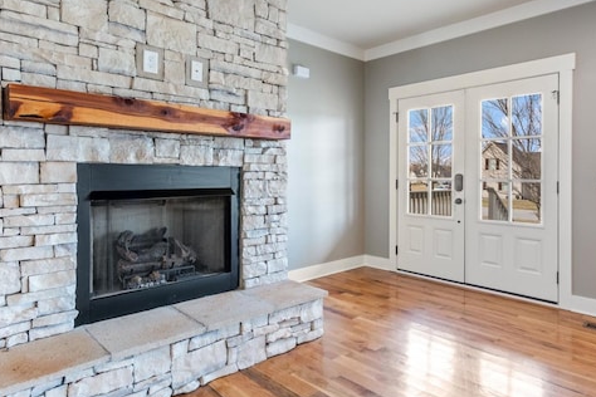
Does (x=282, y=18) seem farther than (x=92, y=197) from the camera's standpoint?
Yes

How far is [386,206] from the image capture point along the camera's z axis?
4.82 metres

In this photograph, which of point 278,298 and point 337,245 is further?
point 337,245

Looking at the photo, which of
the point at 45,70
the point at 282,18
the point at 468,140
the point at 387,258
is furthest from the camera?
the point at 387,258

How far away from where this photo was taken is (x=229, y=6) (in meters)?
2.76

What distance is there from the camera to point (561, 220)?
3487mm

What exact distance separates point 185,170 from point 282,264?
3.52 ft

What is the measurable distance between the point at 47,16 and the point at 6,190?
900 millimetres

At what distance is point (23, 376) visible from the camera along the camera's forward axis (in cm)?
175

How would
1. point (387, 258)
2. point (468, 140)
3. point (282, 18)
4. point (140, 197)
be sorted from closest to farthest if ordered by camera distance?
point (140, 197)
point (282, 18)
point (468, 140)
point (387, 258)

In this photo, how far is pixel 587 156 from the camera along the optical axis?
3.32m

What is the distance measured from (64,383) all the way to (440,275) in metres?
3.57

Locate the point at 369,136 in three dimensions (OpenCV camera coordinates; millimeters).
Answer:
(867, -763, 4948)

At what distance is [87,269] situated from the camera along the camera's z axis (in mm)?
2284

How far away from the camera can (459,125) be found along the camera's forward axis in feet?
13.4

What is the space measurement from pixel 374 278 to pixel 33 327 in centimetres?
324

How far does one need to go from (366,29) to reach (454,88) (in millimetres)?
1098

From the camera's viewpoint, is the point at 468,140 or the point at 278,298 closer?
the point at 278,298

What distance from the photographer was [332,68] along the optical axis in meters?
4.55

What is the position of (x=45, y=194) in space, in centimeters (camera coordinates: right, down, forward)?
(-128, -3, 209)

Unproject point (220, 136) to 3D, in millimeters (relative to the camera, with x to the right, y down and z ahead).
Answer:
(-517, -420, 2729)

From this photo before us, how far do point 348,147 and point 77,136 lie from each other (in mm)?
3188

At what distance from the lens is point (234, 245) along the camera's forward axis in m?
2.93
